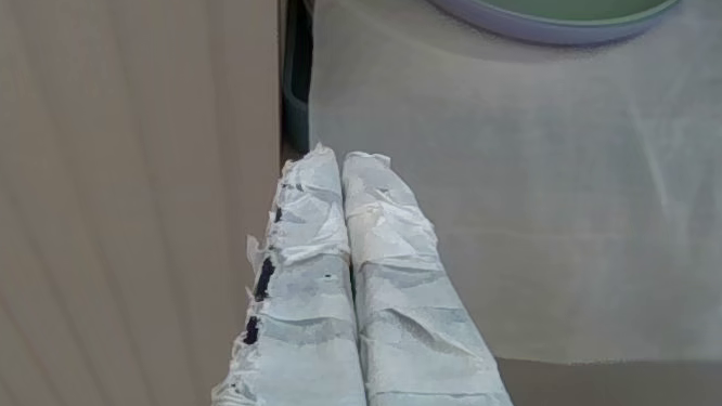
[request] From this vantage point, how far off is the point at <631, 221>? Round it. Answer in a sentence.
[reply] The camera's distance to the point at <631, 221> comes out to 44 cm.
[request] Distance of the point at <310, 13> from the lens? Round it. Answer in a sentence.
[reply] The depth of the point at <310, 13> is 41 cm.
[request] How much distance separates the camera from the point at <577, 169>? Round it. Answer in a sentence.
[reply] From where the picture was taken, the point at <577, 169> is about 41 cm away.
[request] How far is the point at <669, 1> from where the picture was taken? Round it. Answer in a sentence.
[reply] The camera depth at the point at <669, 1> is 42 cm.
[request] Next, the distance between the point at <669, 1> and the point at <577, 169>. Round it. Answer in a sentence.
[reply] Measured in 3D, the distance from the point at <669, 1> to the point at <577, 169> is 11 cm.
[request] Does the camera see the point at <271, 115> at a greater distance than the point at <430, 17>?
[reply] nope
[request] What's the camera's distance to the point at <433, 78>? Round it. Answer in a sentence.
[reply] The image puts the point at <433, 78> at a depth of 40 cm.
